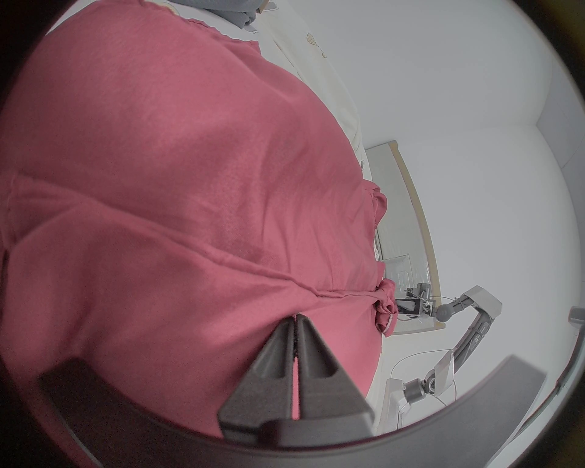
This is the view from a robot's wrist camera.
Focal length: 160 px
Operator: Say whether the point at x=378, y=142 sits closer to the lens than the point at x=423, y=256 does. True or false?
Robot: False.
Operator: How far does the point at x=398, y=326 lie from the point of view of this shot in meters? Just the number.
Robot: 0.839
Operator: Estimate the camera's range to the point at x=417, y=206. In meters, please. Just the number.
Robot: 0.966
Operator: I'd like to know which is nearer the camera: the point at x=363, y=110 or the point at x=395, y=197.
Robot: point at x=363, y=110
